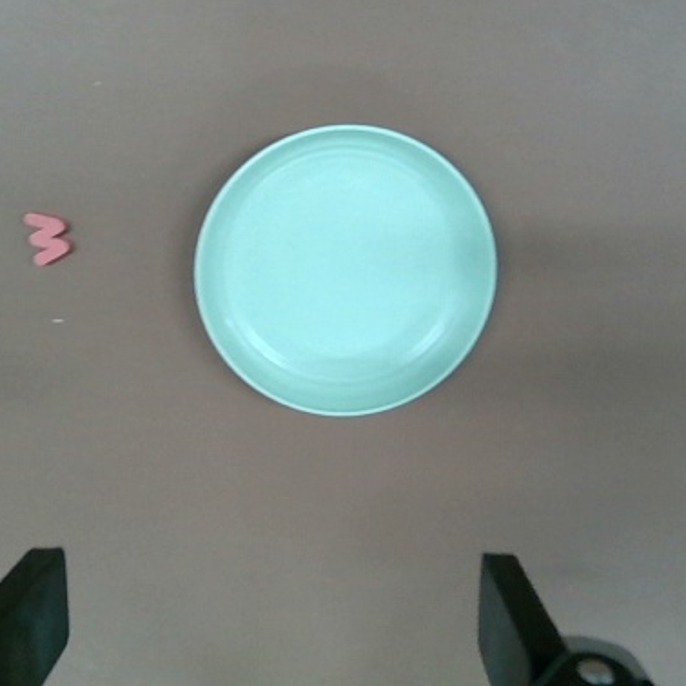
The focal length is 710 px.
1. Which way is the green plate at [343, 269] from the fingertips, left or right, and how far?
Options: right by 26 mm | left by 26 mm
right by 26 mm
2. How much further along its pointing direction must the tool tip go to reach the level of the green plate at [343, 269]?
Options: 209 mm | 328 mm
328 mm
